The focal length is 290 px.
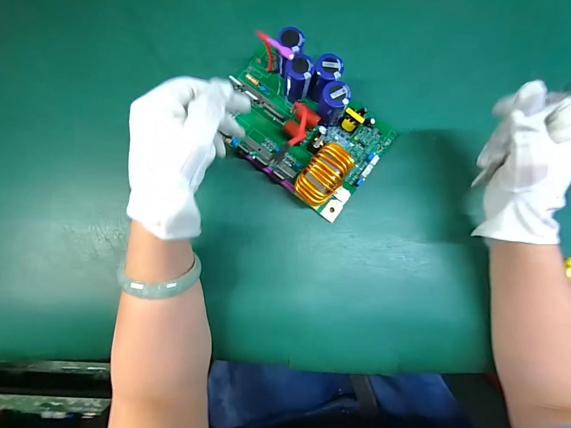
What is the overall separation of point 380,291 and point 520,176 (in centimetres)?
17.5

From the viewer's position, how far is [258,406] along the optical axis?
40.1cm

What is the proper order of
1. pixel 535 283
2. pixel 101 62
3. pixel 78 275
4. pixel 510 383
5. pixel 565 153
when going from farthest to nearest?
pixel 78 275 → pixel 101 62 → pixel 510 383 → pixel 535 283 → pixel 565 153

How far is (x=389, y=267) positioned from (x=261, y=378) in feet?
0.780

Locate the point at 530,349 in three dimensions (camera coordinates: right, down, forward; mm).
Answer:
(247, 136, 297)

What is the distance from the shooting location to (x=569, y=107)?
24.7 cm

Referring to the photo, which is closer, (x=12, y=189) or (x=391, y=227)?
(x=391, y=227)

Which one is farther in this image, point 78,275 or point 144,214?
point 78,275

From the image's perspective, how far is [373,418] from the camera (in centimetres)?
40.3

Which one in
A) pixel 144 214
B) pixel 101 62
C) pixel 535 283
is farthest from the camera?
pixel 101 62

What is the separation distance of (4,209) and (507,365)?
25.80 inches

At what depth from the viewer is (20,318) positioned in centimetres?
41.1

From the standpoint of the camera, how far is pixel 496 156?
0.929 ft

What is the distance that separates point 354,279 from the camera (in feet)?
1.096

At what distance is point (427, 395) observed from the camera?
378mm

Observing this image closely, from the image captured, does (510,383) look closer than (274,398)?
Yes

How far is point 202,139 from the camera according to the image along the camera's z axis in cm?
21.0

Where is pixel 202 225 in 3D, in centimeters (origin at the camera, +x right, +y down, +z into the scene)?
(-9.5, 1.3, 32.6)

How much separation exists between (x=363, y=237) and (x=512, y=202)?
142 mm

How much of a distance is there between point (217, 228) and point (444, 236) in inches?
10.45

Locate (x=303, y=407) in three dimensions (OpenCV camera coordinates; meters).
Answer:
(0.025, 0.267, 0.400)

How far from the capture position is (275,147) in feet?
1.108

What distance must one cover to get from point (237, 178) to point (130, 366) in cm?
21.2
